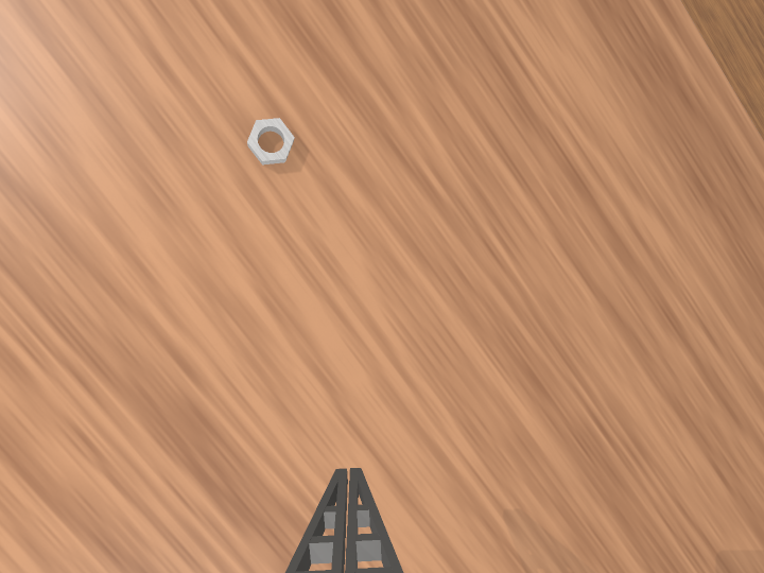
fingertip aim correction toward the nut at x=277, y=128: left: 3.6 cm and up: 8.9 cm
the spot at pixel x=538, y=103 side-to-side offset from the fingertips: right: 9.8 cm
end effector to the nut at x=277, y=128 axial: 14.1 cm
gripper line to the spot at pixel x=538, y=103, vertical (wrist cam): up: 10.0 cm
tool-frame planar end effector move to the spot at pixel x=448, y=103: right: 4.9 cm and up: 10.0 cm
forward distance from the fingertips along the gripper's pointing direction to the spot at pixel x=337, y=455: 10.6 cm
